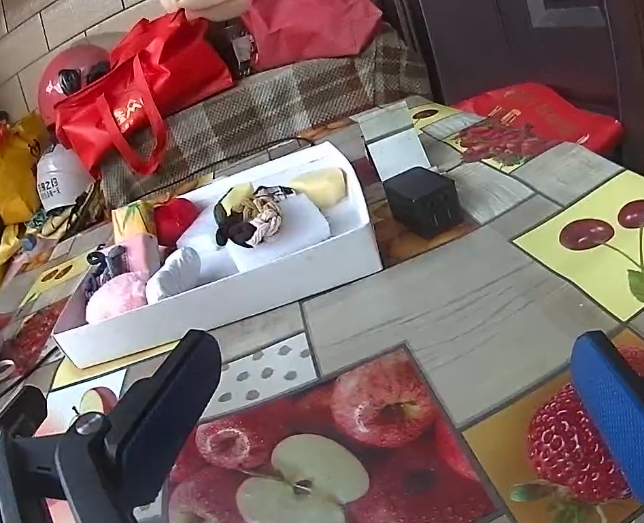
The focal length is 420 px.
### Report the depth value at the black cube. I need it in cm. Digits only.
31.3

